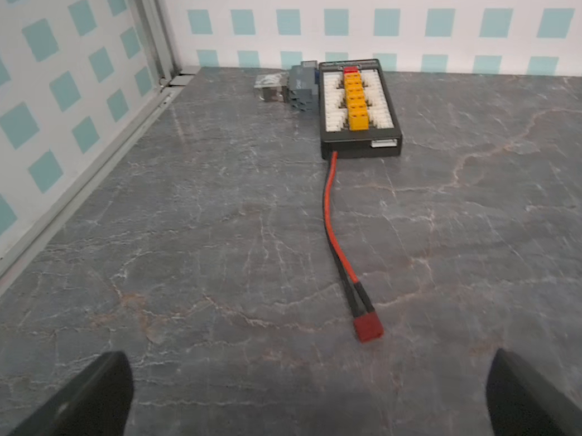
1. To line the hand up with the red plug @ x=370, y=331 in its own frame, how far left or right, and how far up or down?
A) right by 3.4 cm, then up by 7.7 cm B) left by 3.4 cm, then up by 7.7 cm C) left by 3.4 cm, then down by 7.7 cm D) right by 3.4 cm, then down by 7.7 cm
D
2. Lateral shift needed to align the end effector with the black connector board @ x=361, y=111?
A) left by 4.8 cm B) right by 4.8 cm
B
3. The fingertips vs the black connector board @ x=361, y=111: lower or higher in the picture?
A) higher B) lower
B
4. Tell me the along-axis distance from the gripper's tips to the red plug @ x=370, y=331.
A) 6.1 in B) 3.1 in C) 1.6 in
B
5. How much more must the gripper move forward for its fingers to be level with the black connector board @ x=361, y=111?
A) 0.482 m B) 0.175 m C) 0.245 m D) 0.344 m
C
